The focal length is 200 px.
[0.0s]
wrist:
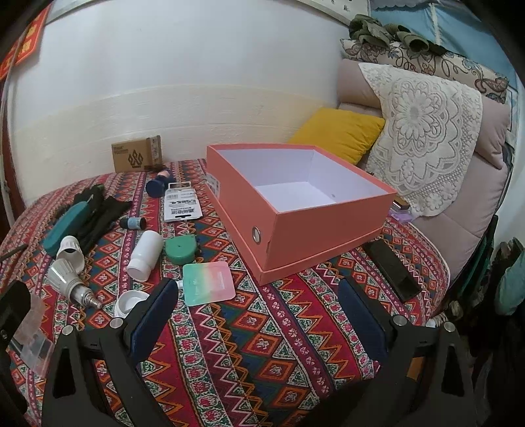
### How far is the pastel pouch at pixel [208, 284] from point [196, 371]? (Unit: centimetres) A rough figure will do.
13 centimetres

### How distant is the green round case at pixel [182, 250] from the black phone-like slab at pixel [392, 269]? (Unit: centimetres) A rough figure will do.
41 centimetres

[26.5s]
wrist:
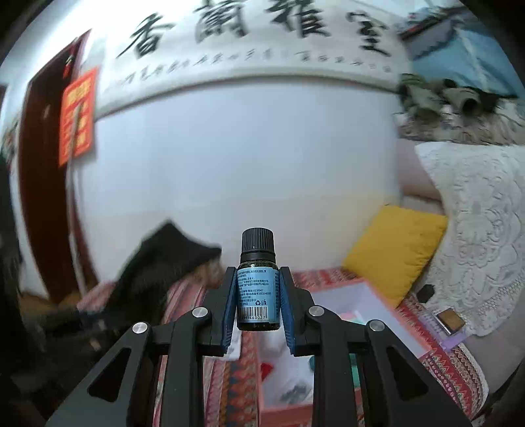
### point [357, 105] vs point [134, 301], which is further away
Point [357, 105]

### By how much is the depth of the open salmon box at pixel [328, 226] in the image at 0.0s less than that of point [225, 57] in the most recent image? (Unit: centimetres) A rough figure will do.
38 centimetres

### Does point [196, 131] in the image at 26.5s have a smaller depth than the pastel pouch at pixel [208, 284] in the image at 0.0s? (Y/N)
N

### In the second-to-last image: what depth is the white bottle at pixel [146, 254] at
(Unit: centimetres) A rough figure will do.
28 centimetres

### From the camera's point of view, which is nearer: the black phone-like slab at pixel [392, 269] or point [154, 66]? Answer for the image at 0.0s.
The black phone-like slab at pixel [392, 269]

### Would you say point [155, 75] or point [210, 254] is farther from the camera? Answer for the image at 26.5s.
Point [155, 75]

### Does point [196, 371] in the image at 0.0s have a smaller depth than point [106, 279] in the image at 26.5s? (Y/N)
Y

